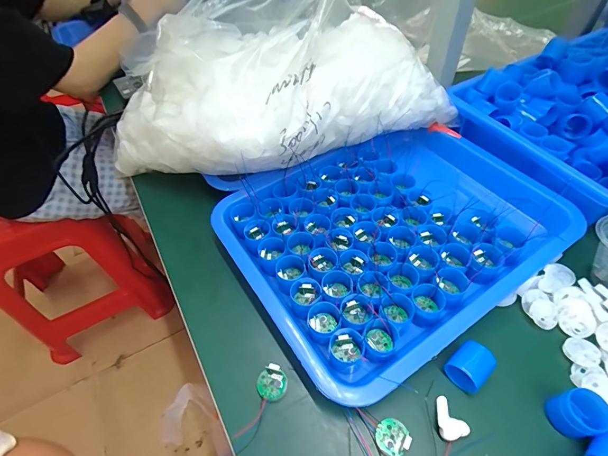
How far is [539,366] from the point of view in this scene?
0.296 meters

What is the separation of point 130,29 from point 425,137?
0.547m

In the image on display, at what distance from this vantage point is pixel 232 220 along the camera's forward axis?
14.94 inches

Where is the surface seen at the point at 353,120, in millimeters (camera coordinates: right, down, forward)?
(57, -122, 395)

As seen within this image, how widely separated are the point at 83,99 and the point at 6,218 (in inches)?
13.66

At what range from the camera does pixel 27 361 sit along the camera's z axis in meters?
1.077

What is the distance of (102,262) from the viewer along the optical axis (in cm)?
90.8

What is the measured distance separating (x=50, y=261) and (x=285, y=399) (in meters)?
1.286

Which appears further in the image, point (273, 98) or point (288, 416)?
point (273, 98)

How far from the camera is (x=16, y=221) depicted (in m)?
0.763

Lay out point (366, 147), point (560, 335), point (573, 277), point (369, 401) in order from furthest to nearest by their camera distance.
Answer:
point (366, 147), point (573, 277), point (560, 335), point (369, 401)

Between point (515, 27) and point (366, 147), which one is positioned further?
point (515, 27)

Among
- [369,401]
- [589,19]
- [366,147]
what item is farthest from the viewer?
[589,19]

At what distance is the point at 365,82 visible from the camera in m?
0.377

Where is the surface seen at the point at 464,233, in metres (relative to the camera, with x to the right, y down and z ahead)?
(0.170, 0.005, 0.364)

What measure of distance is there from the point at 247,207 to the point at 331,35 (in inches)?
9.57

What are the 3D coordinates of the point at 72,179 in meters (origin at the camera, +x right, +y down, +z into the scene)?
(-0.495, -0.103, 0.736)

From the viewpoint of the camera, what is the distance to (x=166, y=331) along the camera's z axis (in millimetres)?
1113

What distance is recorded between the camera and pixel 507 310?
1.064ft

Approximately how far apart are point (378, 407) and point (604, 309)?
0.223m

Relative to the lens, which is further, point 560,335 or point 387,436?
point 560,335

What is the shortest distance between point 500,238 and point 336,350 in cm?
20.3

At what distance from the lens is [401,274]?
0.344 meters
